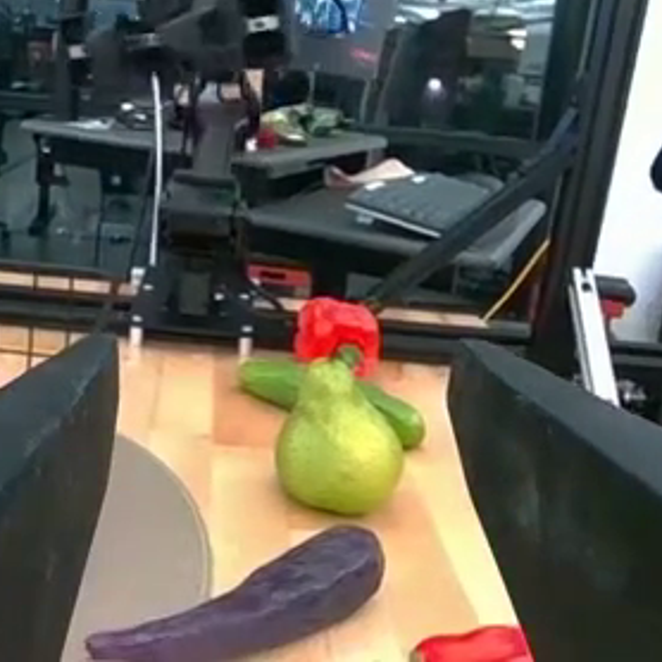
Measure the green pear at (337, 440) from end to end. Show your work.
True size ≈ 7.7 cm
Edges: (289, 419), (400, 467)
Size in the image = sqrt((400 - 289)^2 + (467 - 419)^2) = 121 px
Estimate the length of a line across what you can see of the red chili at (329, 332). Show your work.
True size ≈ 7.4 cm
Edges: (299, 324), (379, 345)
Size in the image = sqrt((379 - 299)^2 + (345 - 324)^2) = 83 px
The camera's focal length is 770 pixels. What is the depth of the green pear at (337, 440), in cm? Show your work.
Depth = focal length * true size / size in the image = 770 * 7.7 / 121 = 49.0 cm
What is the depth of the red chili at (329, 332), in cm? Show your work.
Depth = focal length * true size / size in the image = 770 * 7.4 / 83 = 68.7 cm
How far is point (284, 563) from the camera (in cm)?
40.6
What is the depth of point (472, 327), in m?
0.841
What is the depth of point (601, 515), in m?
0.070
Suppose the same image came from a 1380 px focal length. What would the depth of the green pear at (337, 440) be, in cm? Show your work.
Depth = focal length * true size / size in the image = 1380 * 7.7 / 121 = 87.8 cm
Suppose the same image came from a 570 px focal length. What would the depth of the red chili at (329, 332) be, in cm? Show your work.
Depth = focal length * true size / size in the image = 570 * 7.4 / 83 = 50.8 cm
